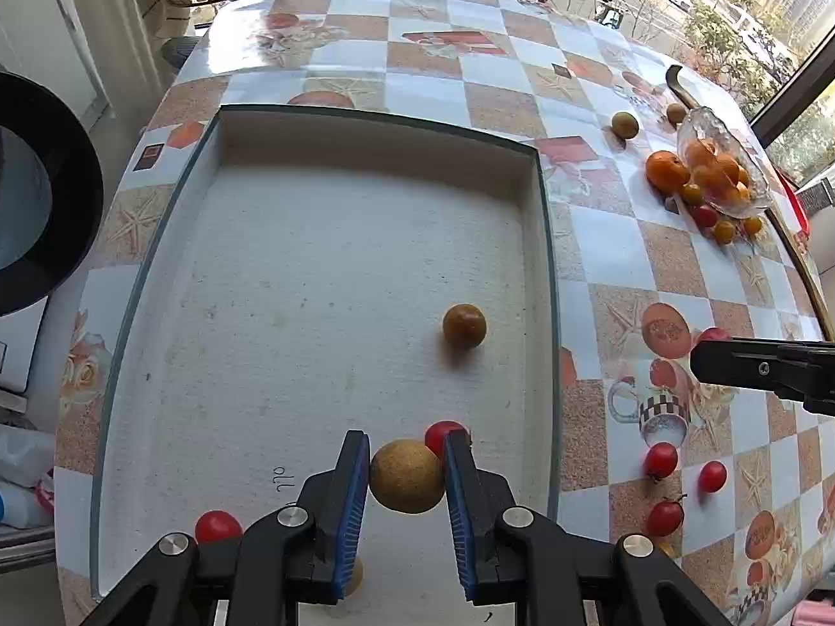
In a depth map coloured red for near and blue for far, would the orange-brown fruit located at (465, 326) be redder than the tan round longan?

no

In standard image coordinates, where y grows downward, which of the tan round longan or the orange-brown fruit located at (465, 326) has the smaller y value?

the orange-brown fruit

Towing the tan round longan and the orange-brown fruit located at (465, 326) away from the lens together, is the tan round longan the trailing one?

yes

